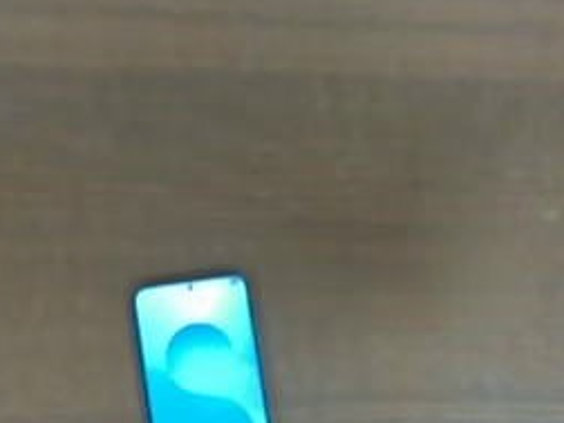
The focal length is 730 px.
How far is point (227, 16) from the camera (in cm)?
50.5
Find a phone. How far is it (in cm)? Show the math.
Position in the image: (207, 397)
Opposite edges: (148, 412), (265, 394)
Span in the image = √((265 - 148)² + (412 - 394)²) = 118 px
Physical span ≈ 7.5 cm
Depth = focal length · physical span / span in the image = 730 · 7.5 / 118 = 46.4 cm
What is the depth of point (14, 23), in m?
0.48
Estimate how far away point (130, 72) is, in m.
0.49
